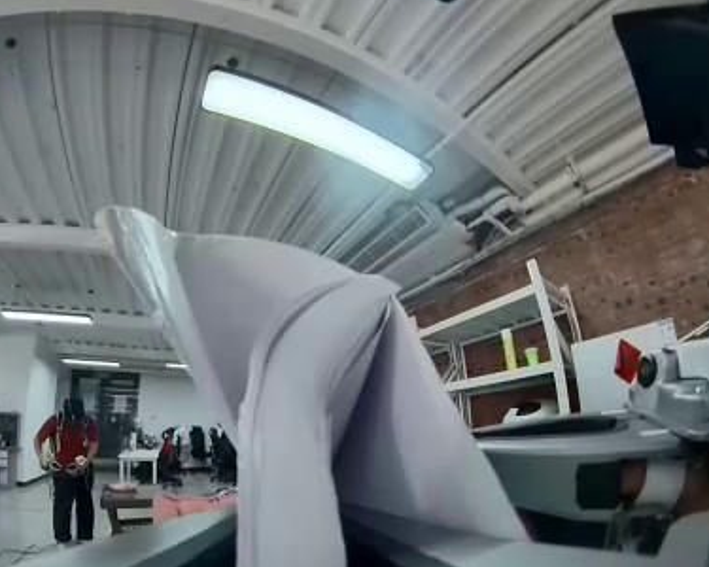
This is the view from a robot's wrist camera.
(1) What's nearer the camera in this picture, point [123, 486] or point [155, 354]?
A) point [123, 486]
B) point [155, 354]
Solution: A
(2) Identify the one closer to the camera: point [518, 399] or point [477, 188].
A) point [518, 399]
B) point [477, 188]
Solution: A
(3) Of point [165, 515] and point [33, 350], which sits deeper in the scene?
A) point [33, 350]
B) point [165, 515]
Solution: A
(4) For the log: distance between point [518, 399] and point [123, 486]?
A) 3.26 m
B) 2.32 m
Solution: A
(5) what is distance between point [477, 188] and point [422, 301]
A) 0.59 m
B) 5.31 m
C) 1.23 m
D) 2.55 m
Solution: C
